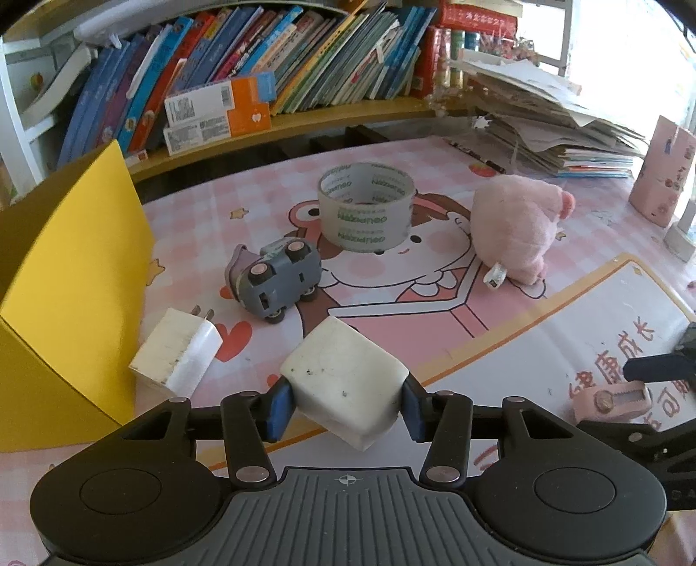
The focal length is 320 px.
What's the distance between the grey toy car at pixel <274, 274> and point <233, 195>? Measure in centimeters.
19.6 cm

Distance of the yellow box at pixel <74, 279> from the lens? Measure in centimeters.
13.4 cm

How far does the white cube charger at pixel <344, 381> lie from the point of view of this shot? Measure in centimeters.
13.3 cm

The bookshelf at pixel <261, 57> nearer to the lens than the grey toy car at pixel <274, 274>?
no

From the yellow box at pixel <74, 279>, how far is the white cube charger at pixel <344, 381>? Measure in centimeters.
16.0 cm

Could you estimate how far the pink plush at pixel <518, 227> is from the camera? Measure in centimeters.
19.8 cm

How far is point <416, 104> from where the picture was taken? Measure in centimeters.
45.6 cm

